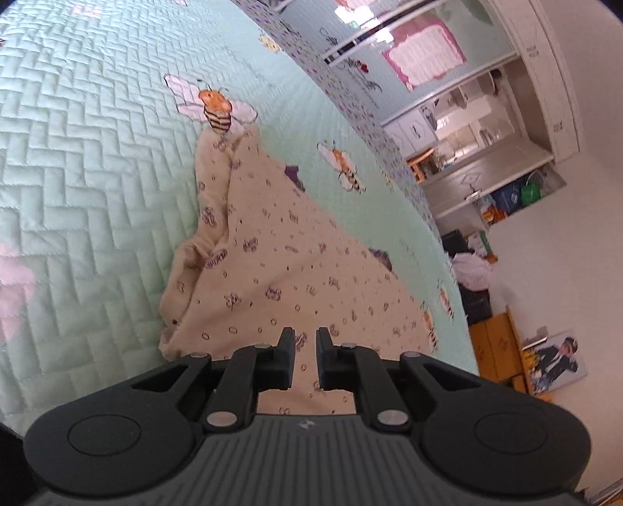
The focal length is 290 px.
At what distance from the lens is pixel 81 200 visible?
138mm

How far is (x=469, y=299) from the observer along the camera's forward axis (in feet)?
5.198

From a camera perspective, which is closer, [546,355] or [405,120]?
[546,355]

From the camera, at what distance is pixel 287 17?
5.553ft

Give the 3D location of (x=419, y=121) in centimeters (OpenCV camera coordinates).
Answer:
(100.3, -127.0, 221.9)

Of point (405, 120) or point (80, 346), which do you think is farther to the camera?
point (405, 120)

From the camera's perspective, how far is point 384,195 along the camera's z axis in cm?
78.5

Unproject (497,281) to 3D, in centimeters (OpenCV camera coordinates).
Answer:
(164.1, 14.6, 209.6)

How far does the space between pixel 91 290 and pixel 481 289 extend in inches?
95.22

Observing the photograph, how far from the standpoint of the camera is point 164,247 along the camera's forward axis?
181mm

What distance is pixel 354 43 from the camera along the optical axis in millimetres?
1814

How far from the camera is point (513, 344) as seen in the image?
1.294 meters

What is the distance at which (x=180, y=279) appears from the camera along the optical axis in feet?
0.560

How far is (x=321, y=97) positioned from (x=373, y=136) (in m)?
0.495

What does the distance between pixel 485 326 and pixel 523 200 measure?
173.5cm

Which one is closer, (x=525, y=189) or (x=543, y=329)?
(x=543, y=329)

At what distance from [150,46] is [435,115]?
9.397ft

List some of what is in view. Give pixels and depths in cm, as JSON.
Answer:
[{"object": "bedspread stand blue cupboards", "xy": [285, 279], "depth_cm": 24.6}, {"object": "mint-green quilted bedspread", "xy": [94, 187], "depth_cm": 14.9}, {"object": "printed bee", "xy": [214, 107], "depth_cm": 30.5}, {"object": "white shelf", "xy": [487, 148], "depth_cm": 290.7}]
